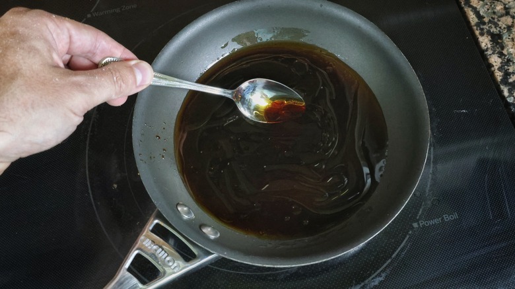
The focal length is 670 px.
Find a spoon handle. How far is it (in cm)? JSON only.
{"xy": [176, 82], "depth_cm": 45.0}
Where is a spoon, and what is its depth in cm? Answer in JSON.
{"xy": [245, 95], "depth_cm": 48.3}
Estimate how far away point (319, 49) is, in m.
0.493
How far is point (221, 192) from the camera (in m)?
0.458
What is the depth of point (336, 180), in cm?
45.7
